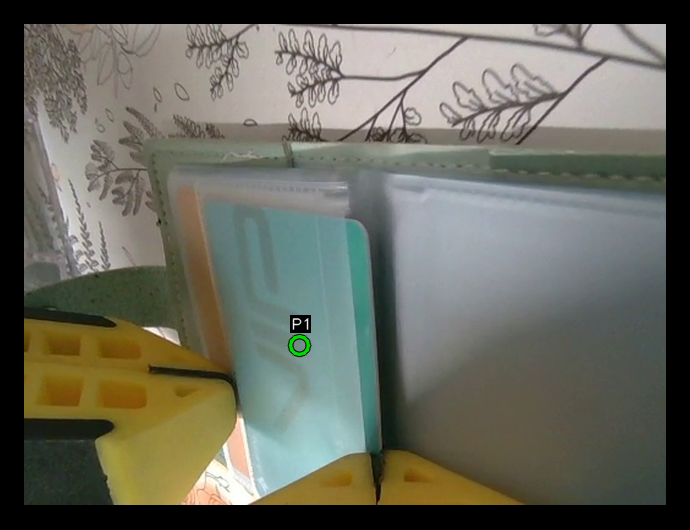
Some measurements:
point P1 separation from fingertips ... 30 mm
